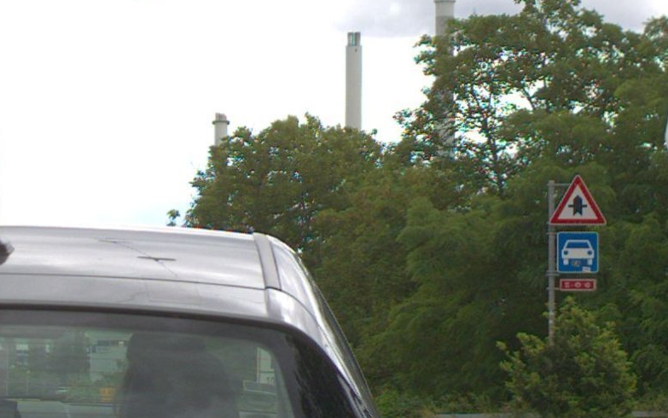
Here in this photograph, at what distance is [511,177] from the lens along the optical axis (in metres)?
71.9

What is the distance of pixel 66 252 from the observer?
5108mm

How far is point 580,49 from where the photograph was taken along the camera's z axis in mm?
72250

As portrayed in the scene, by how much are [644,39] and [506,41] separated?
365 centimetres

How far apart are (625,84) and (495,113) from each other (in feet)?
14.7

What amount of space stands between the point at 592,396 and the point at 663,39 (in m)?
31.0

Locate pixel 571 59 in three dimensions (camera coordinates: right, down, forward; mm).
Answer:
(5954, -3739, 74057)

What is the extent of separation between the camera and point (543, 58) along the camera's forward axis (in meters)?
73.2

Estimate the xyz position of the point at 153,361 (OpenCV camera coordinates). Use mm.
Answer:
(-281, 235, 4531)

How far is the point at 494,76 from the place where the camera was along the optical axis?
71.3 meters

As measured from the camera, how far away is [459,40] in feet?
247

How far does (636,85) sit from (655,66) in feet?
6.50

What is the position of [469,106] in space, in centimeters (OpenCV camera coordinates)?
(342, -259, 7445)

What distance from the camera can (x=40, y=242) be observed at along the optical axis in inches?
207

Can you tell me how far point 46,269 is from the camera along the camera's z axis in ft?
16.0

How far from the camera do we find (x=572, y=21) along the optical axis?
241 ft
